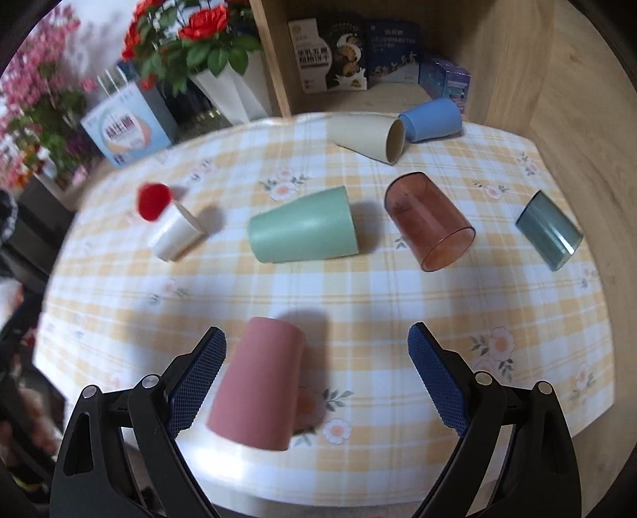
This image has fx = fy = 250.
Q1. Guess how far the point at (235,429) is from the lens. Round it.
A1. About 14 cm.

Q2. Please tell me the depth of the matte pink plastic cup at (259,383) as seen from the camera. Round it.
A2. About 16 cm.

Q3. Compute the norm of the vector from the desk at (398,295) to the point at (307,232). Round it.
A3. About 11 cm.

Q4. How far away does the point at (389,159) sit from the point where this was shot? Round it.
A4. About 33 cm.

